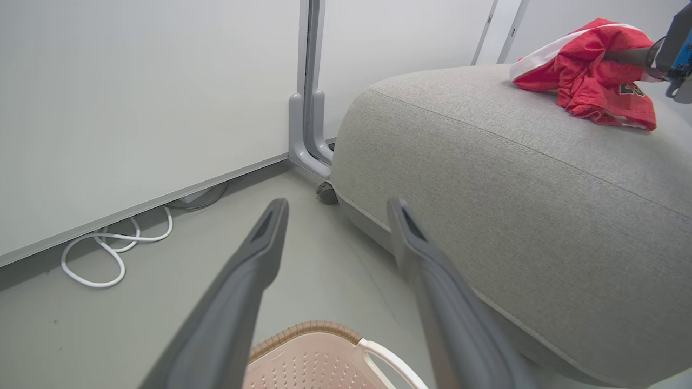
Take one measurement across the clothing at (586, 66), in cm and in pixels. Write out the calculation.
Actual size ≈ 13.2 cm
Edges: (580, 117), (592, 21)
Size in pixels = sqrt((592 - 580)^2 + (117 - 21)^2) = 97 px
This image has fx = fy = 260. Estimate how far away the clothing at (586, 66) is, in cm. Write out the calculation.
Depth = focal length * actual size / size in pixels = 260 * 13.2 / 97 = 35.4 cm
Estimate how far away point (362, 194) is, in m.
0.49
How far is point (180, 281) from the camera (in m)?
0.47
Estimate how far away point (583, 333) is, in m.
0.29
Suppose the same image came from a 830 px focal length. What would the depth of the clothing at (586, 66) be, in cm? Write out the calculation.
Depth = focal length * actual size / size in pixels = 830 * 13.2 / 97 = 112.9 cm
